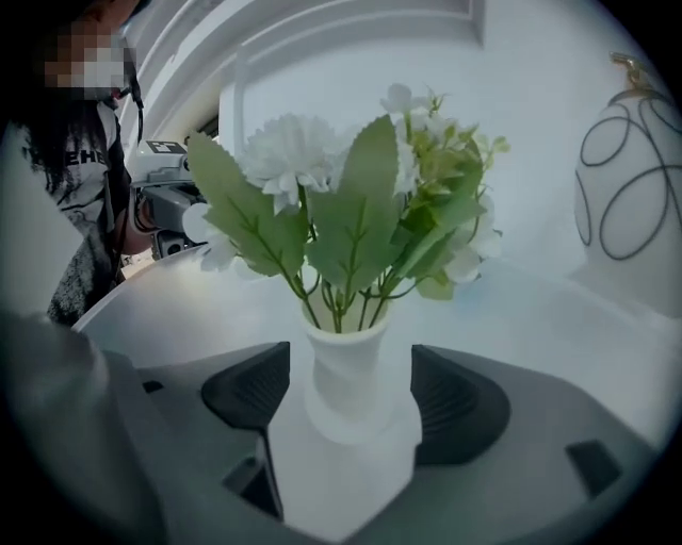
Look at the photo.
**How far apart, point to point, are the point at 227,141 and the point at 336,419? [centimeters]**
Roughly 92.8 cm

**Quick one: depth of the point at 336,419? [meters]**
Roughly 0.154 m

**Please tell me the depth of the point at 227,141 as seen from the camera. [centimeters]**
Roughly 47.6 cm

